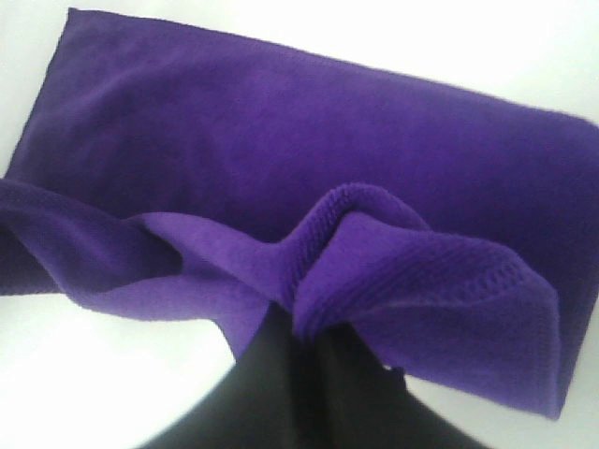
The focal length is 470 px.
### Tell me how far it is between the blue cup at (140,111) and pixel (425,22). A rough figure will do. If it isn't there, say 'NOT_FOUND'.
NOT_FOUND

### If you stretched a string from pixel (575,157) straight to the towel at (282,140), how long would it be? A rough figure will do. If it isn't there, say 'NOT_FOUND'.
127 millimetres

